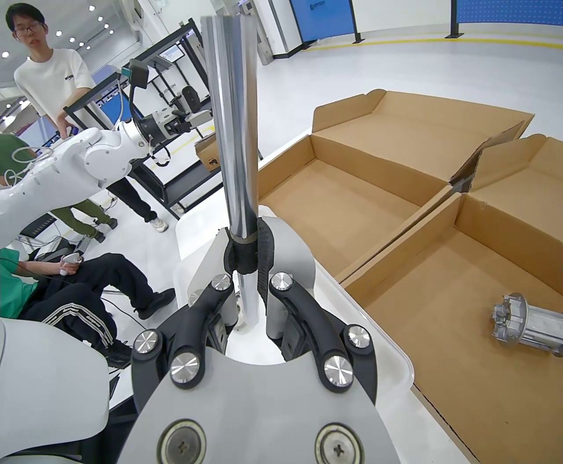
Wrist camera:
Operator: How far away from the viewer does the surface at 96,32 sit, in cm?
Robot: 375.5 centimeters.
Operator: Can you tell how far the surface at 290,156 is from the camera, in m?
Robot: 0.501 meters.
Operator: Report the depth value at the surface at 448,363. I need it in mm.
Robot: 215 millimeters.
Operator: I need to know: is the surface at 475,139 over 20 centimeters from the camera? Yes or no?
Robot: Yes.
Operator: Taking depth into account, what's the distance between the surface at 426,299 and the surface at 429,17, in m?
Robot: 3.397 meters.
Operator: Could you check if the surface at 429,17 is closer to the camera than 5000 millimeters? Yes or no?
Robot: Yes.
